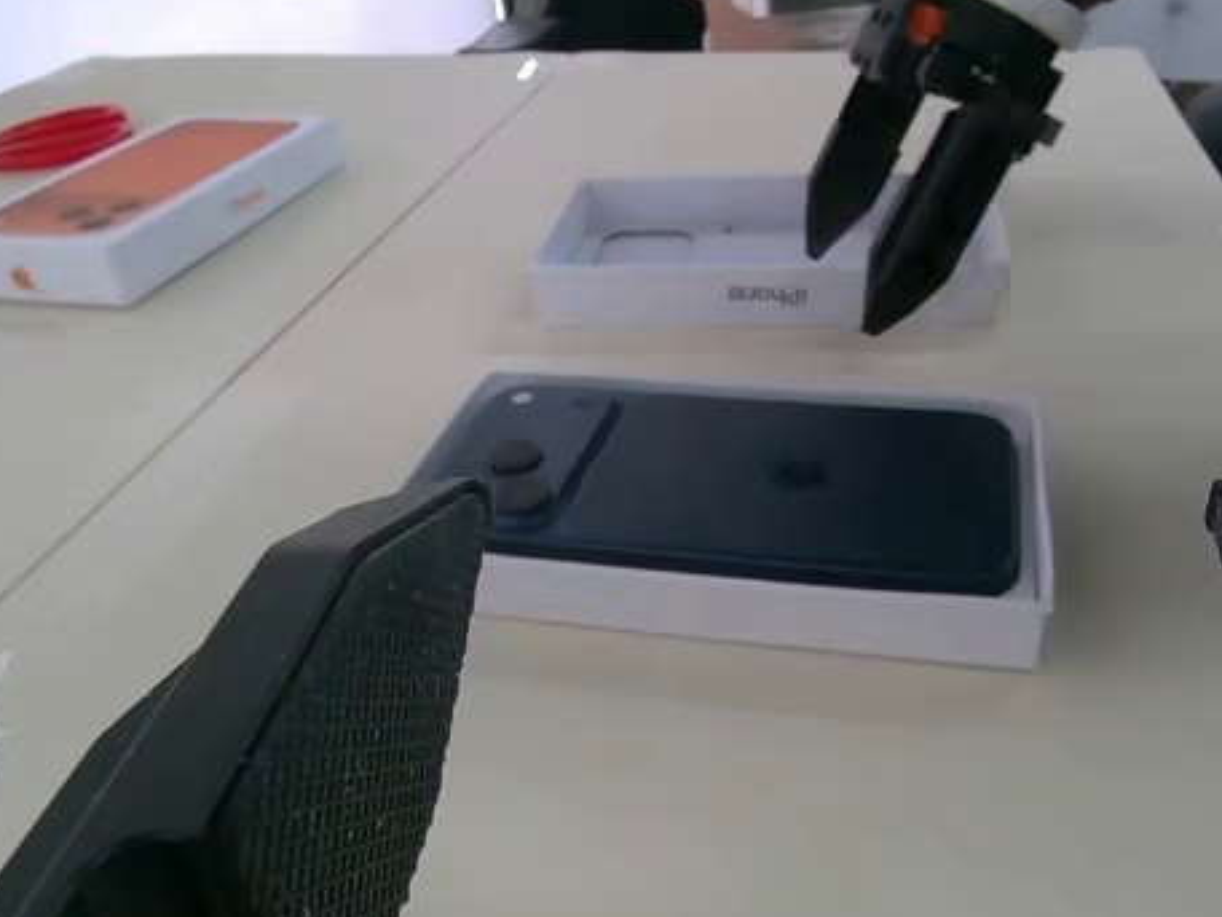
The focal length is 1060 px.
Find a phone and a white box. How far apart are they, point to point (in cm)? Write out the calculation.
Phone: at (743, 486), depth ~ 28.6 cm
White box: at (100, 269), depth ~ 44.6 cm
Difference in the image plane ~ 28.9 cm
Depth difference = 44.6 - 28.6 = 16.0 cm
Straight-line distance = sqrt(difference in the image plane**2 + depth difference**2) = sqrt(28.9**2 + 16.0**2) = 33.0 cm
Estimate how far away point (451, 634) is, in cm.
9.5
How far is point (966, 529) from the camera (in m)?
0.265
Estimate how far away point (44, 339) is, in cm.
43.2
